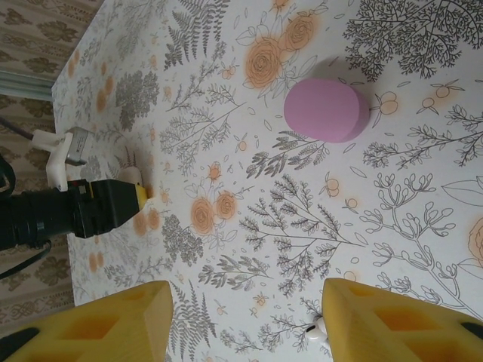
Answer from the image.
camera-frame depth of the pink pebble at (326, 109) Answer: 19.7 centimetres.
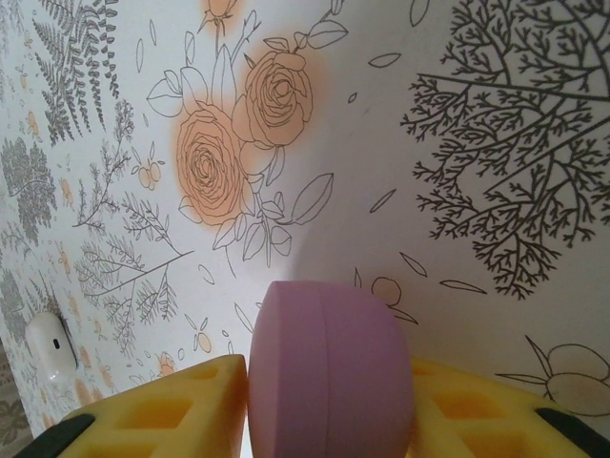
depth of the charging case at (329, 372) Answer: 6.5 centimetres.
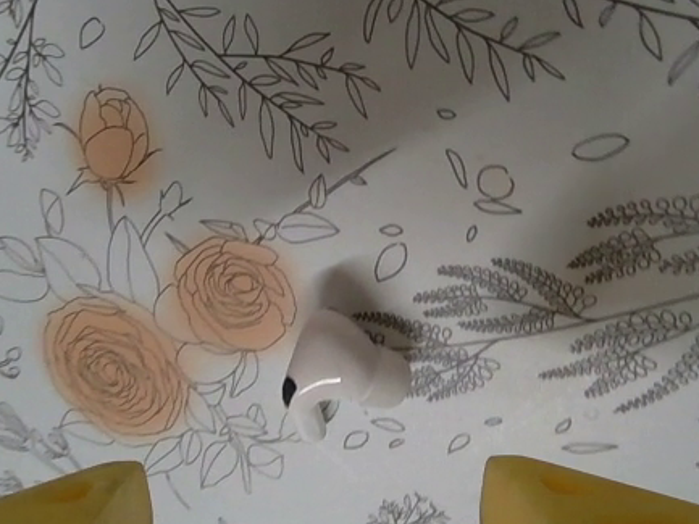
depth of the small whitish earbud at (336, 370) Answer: 11.0 centimetres.
